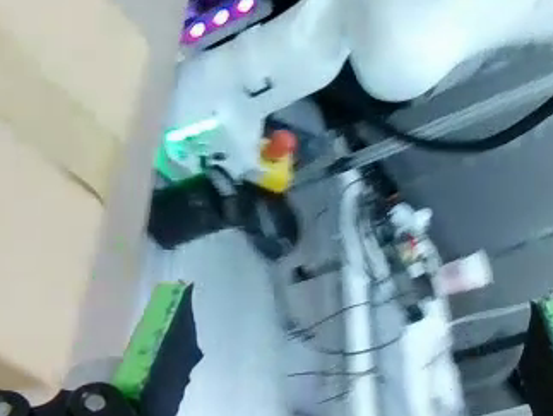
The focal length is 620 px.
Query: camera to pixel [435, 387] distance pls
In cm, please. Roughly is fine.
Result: 121 centimeters
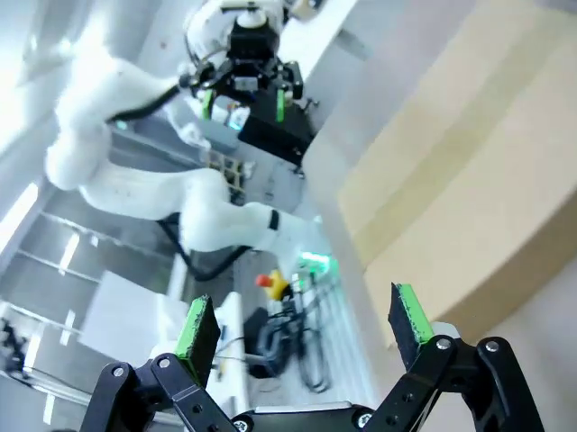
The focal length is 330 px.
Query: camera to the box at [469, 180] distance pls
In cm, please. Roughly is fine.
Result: 25 centimeters
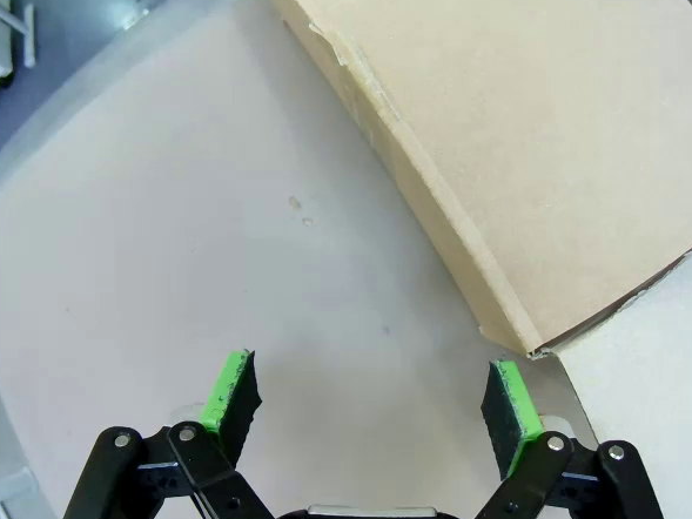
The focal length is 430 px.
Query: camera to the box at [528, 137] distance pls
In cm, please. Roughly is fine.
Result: 13 centimeters
